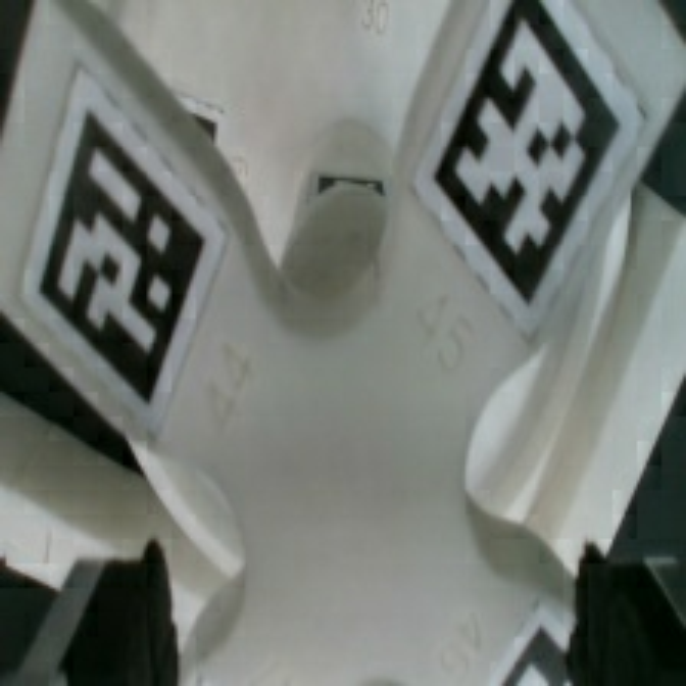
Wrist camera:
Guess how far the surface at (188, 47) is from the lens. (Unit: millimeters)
176 mm
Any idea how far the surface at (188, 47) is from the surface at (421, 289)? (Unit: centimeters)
13.2 cm
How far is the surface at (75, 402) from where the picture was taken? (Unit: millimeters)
214 mm
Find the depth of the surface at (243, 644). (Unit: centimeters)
9.3 cm
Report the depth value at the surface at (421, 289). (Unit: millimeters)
78 mm
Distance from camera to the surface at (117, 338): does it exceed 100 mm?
no
